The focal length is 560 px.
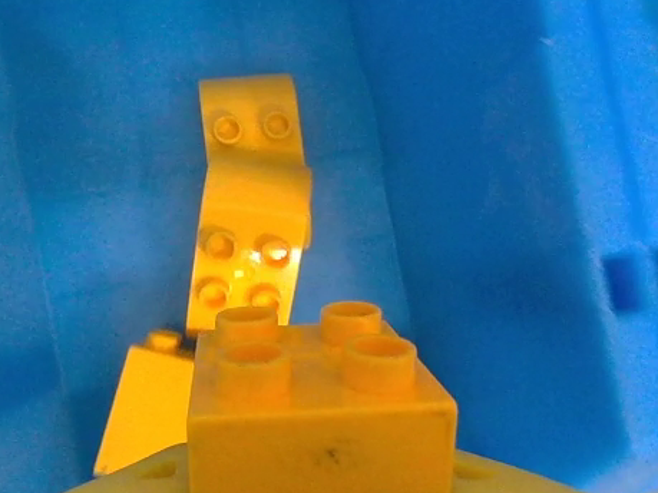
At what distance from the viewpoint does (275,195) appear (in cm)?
16.8

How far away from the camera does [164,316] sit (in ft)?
0.634

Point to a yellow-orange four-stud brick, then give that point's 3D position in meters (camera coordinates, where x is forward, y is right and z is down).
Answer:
(323, 427), at (0.060, -0.001, 0.020)

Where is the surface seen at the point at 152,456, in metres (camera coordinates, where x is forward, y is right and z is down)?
(0.081, -0.026, 0.031)

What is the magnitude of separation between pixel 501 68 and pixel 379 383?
83 mm

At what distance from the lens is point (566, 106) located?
10.4 cm

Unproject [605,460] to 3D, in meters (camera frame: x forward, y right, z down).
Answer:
(0.106, 0.052, 0.041)

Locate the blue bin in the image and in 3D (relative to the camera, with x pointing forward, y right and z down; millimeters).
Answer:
[486,139], at (131, 36, -24)

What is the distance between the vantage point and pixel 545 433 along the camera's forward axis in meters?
0.127

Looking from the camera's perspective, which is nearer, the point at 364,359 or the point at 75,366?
the point at 364,359

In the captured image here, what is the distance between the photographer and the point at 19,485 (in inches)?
5.71

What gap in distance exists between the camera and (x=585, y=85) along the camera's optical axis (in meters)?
0.105

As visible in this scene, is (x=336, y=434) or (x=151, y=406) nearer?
(x=336, y=434)

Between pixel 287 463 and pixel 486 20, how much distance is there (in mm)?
103

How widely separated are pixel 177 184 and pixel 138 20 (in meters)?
0.061

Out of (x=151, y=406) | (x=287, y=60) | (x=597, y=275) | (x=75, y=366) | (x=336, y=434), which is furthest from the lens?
(x=287, y=60)

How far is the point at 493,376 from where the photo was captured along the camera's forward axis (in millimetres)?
148

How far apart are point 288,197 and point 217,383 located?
0.357ft

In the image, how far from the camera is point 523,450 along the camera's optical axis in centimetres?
13.8
